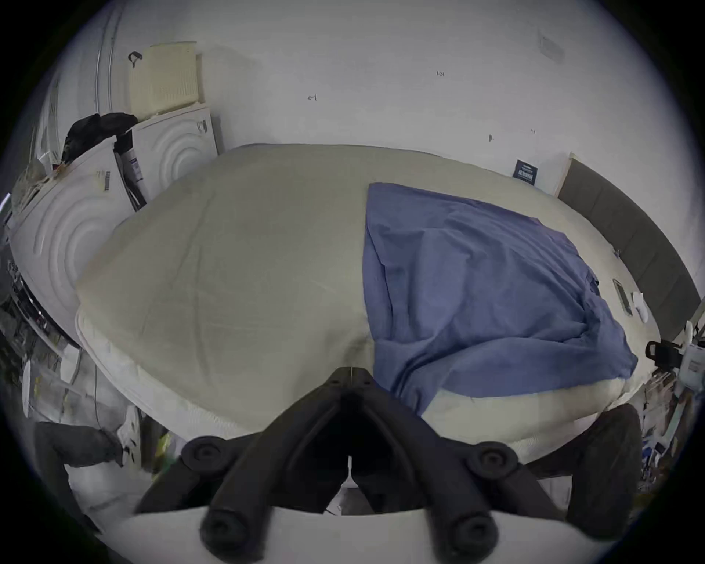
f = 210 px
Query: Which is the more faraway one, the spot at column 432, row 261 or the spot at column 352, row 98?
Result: The spot at column 352, row 98, by depth.
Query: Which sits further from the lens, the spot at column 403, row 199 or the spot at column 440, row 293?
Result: That would be the spot at column 403, row 199.
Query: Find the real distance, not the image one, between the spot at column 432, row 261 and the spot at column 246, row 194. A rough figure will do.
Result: Approximately 448 mm.
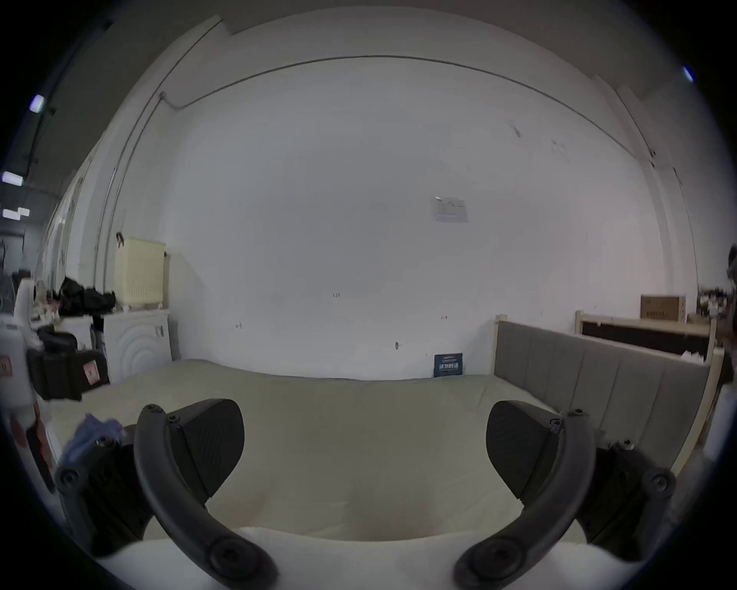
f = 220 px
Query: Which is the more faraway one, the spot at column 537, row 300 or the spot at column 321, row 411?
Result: The spot at column 537, row 300, by depth.
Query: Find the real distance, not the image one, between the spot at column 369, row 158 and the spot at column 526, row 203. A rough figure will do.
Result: Approximately 1146 mm.
